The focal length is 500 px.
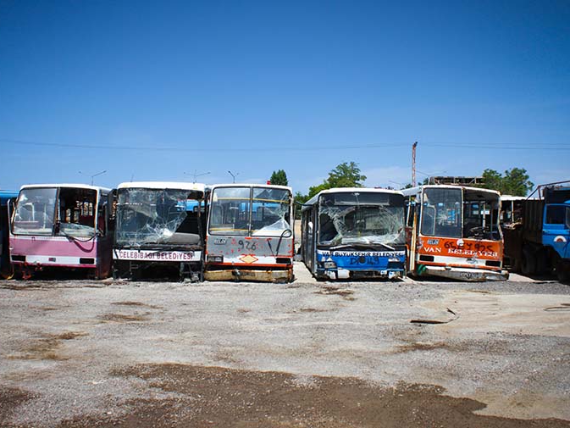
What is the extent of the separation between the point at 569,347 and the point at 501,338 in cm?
89

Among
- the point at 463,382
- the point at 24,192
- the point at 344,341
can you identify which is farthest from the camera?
the point at 24,192

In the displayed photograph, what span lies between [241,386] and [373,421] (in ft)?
5.02

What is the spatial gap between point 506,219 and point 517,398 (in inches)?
660

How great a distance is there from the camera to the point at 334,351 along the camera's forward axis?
270 inches

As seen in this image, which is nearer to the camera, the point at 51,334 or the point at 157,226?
the point at 51,334

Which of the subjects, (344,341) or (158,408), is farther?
(344,341)

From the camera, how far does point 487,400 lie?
5.10 meters

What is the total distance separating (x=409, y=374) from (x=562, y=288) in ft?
31.4

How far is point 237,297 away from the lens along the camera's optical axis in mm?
11277

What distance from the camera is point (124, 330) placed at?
7.85 metres

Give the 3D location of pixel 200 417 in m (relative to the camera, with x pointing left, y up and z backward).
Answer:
(0.78, -1.88, -4.56)

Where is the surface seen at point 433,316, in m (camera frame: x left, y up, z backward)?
(-2.76, -1.91, -9.34)

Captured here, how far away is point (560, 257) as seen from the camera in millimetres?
14836

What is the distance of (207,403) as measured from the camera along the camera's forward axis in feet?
16.0

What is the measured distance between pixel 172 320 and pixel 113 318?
1.09m

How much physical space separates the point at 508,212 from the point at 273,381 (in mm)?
17667

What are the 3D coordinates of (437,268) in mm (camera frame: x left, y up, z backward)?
(-4396, -1566, -14459)

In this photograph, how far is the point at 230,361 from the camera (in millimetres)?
6279

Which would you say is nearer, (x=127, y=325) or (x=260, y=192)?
(x=127, y=325)

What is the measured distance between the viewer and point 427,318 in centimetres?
918

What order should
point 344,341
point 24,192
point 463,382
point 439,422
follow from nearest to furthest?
point 439,422 < point 463,382 < point 344,341 < point 24,192

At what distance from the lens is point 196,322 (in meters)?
8.55
